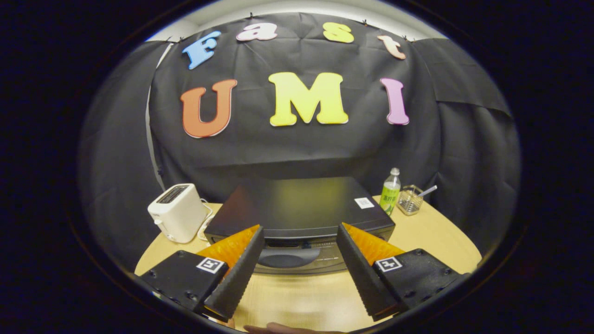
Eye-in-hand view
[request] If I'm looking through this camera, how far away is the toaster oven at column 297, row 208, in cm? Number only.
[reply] 27.6
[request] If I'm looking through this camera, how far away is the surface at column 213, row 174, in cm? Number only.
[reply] 61.4
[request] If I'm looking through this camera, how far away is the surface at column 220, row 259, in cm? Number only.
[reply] 7.7
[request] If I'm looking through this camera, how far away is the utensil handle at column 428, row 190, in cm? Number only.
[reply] 40.4
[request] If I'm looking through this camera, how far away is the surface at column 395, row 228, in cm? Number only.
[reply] 40.7
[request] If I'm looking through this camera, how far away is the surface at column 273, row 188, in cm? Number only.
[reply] 36.2
